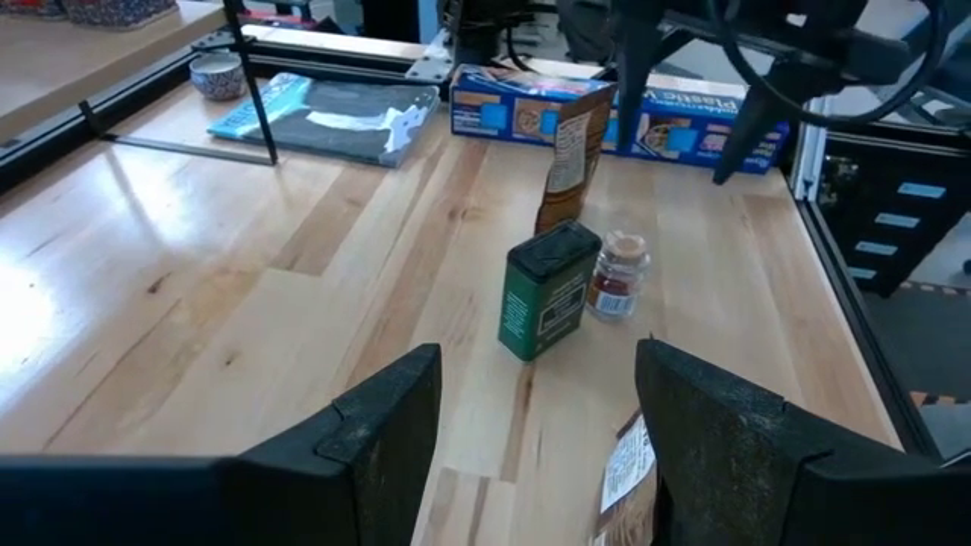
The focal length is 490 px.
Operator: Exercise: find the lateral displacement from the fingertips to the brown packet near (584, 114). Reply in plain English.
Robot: Measured sideways from the fingers, the position of the brown packet near (584, 114) is 0.061 metres to the right.
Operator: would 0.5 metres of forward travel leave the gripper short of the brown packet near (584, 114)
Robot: No
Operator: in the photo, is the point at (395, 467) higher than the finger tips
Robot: No.
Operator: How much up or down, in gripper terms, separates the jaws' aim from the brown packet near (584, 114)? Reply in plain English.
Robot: The TCP, moving up or down in the tool frame to center on the brown packet near (584, 114), needs to go 0.044 metres up.
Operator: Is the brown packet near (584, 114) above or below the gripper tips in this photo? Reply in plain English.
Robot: The brown packet near (584, 114) appears above the gripper tips in the photo.
